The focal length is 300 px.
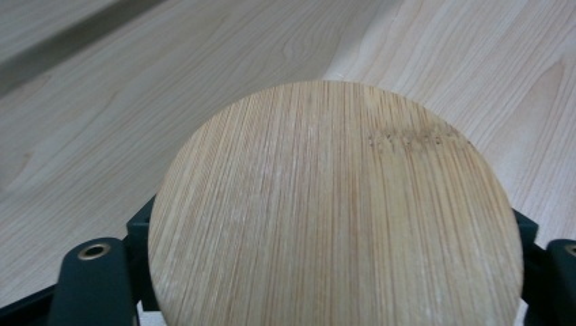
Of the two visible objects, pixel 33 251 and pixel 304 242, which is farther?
pixel 33 251

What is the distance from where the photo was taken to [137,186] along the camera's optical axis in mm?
196

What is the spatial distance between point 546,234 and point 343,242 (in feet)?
0.592

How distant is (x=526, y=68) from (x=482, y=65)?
0.036 meters

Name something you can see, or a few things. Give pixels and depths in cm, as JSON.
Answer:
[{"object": "round bamboo disc", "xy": [333, 209], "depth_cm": 6.7}]

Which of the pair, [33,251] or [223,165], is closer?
[223,165]

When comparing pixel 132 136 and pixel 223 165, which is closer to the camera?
pixel 223 165

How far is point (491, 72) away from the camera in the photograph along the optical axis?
0.249m

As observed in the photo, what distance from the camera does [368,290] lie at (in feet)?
0.188

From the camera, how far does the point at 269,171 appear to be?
0.242 feet

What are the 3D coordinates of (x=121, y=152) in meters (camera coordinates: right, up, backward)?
(-0.120, 0.008, -0.212)

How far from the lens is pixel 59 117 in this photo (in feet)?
0.768

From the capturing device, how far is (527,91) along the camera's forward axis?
23.5 cm

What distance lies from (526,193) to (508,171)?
0.66 inches

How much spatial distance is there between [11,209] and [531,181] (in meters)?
0.339

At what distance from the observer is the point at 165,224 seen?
68mm

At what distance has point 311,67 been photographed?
0.257 m

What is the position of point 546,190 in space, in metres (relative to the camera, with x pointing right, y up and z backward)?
(0.165, -0.018, -0.187)
